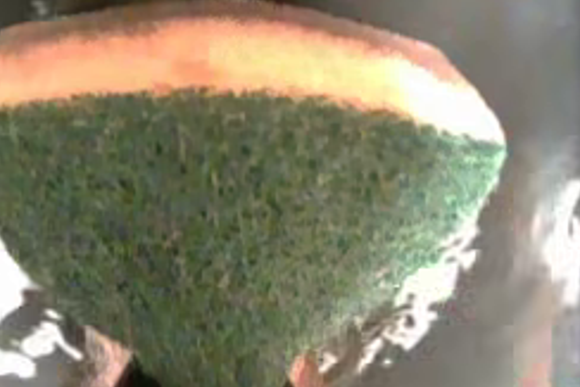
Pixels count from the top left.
**Question:** What's the sponge at <234, 155>'s width?
a: 4.3 cm
b: 2.1 cm
**Answer:** a

**Question:** Depth to the sponge at <234, 155>, please.
a: 3.7 cm
b: 7.2 cm
**Answer:** b

